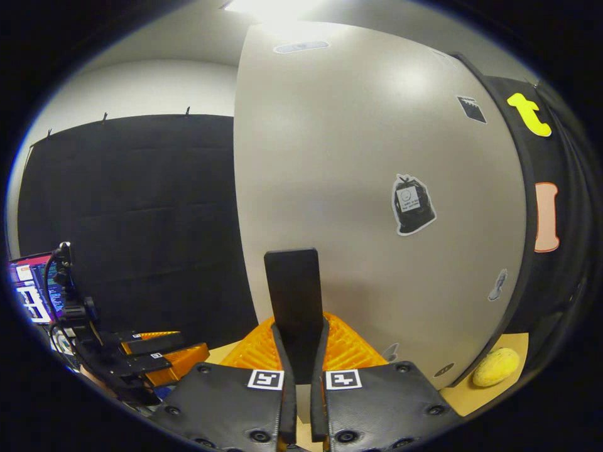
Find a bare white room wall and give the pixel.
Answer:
(138, 88)

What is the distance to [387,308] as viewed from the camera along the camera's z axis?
0.144m

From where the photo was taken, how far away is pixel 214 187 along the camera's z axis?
114.1 centimetres

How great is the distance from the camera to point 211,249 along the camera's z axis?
1092 millimetres

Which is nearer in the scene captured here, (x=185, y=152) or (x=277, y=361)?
(x=277, y=361)

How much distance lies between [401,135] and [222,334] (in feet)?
4.552

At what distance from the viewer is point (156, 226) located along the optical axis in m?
0.935

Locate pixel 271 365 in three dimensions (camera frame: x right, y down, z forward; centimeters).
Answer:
(-1.5, 7.5, 7.3)

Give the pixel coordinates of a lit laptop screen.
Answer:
[32,295]

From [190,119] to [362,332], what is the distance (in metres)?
1.586

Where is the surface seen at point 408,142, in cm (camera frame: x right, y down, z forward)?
(8.2, -7.3, 12.7)

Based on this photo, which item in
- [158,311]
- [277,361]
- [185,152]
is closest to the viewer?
[277,361]

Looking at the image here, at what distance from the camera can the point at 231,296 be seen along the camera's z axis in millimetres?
1115

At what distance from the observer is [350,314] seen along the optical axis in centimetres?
14.9

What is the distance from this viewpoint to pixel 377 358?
0.072m

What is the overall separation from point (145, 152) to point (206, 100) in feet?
2.841

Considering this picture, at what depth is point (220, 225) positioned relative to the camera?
1140 mm

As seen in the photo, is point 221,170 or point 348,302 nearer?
point 348,302

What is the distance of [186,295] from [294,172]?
116.9 cm
